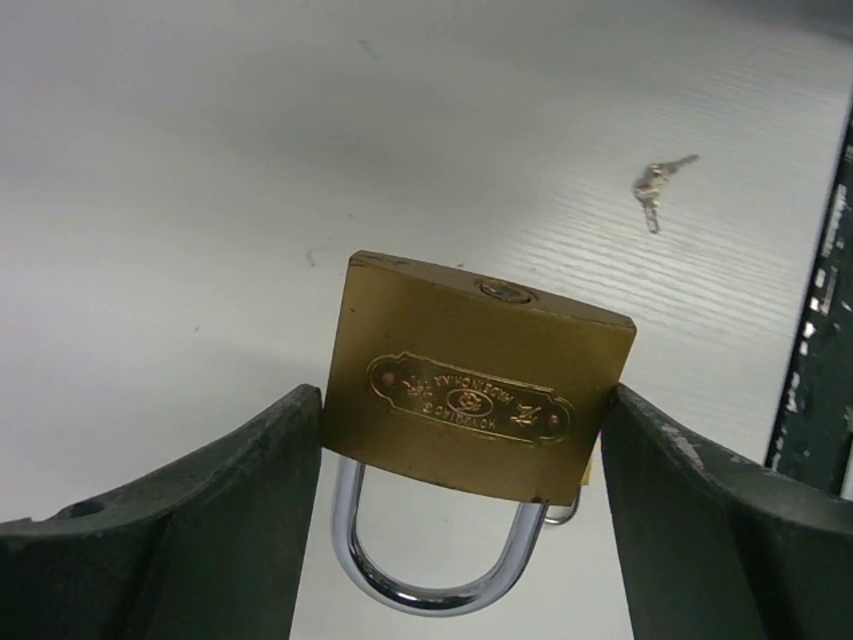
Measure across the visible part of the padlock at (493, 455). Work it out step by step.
Actual size ~ 6.6 cm
Edges: (322, 413), (586, 479)
Apparent size = sqrt((586 - 322)**2 + (479 - 413)**2) = 272 px
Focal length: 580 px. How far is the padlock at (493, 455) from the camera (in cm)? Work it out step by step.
Depth = focal length * actual size / apparent size = 580 * 6.6 / 272 = 14.1 cm
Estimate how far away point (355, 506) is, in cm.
16.1
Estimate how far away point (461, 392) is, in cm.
13.2
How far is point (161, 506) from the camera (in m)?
0.07
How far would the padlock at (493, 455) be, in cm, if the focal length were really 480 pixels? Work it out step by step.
Depth = focal length * actual size / apparent size = 480 * 6.6 / 272 = 11.6 cm
